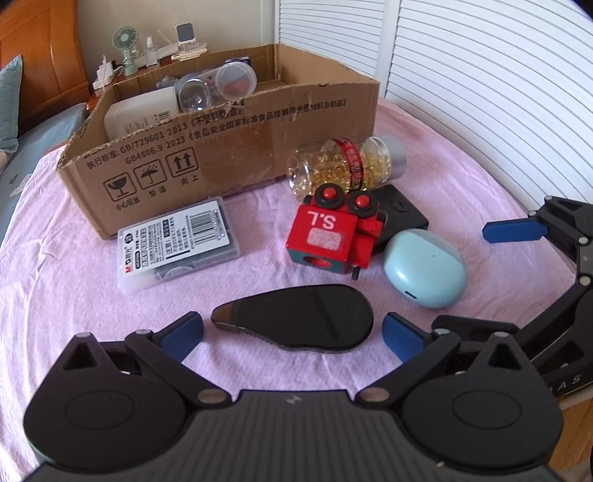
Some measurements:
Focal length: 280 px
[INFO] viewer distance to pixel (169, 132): 15.2 cm.
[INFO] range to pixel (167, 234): 18.0 cm.
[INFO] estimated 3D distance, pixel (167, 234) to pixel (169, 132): 7.1 cm.
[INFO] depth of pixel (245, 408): 5.5 cm.
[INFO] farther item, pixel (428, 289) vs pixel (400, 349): Pixel (428, 289).
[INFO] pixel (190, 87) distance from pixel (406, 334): 28.6 cm.
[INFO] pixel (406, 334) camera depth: 11.2 cm.
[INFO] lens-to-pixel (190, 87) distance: 23.6 cm.
